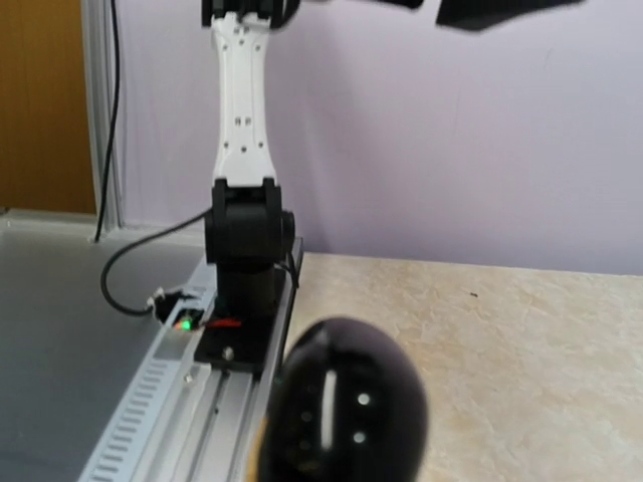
Looking at this photo, what's the depth of the spot at (504, 445)? A rough figure will do.
0.40 meters.
What depth does the camera see the spot at (543, 81) at? A rough figure will do.
0.65 meters.
In this picture, how far from the camera is the spot at (130, 346)? A rough figure will do.
0.50 meters.
Say how far the spot at (203, 461) is from the spot at (482, 99). A rough figure will do.
0.56 meters.
Less than 0.22 meters between the lens and the spot at (203, 461)?
Nope.
How far is the spot at (482, 99) from me, looking through this camera? A rough figure will do.
0.67 meters.
How far off is the spot at (504, 445) from the spot at (207, 206)? A rough figure will do.
0.53 meters.
